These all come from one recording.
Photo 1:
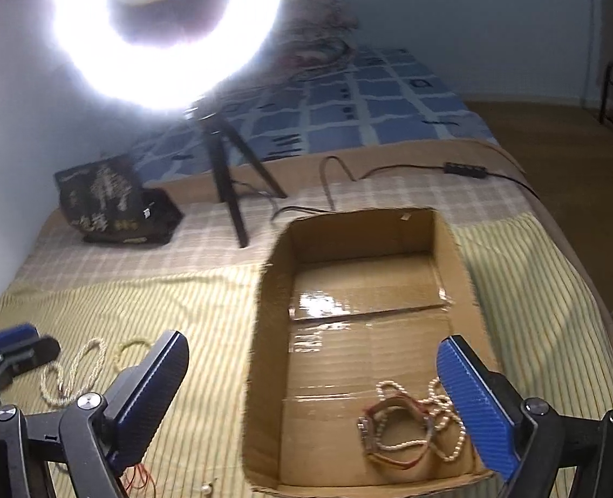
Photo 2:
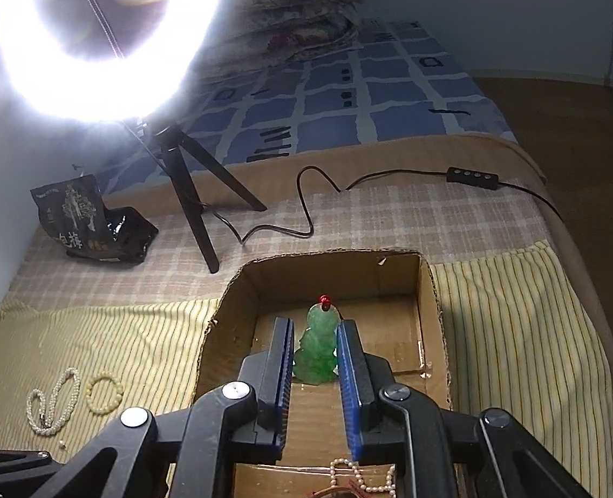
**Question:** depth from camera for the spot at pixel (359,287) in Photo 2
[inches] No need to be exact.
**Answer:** 12 inches

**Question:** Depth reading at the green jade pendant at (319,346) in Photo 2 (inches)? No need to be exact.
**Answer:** 5 inches

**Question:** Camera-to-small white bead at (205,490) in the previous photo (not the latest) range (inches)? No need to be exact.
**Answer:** 9 inches

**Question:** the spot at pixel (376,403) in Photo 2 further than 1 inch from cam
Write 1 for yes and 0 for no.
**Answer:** 1

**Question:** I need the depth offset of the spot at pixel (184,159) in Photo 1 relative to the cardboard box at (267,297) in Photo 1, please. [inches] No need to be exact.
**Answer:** 17 inches

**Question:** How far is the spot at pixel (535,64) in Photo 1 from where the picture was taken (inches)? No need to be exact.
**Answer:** 50 inches

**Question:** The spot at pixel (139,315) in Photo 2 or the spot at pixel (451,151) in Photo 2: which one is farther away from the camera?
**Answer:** The spot at pixel (451,151) in Photo 2

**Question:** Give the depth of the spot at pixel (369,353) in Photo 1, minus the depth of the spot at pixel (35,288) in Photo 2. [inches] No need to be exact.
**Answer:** -7 inches

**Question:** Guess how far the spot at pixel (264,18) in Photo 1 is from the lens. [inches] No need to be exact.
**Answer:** 12 inches

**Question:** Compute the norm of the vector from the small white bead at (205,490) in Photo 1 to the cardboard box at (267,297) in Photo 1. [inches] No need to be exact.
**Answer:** 7 inches

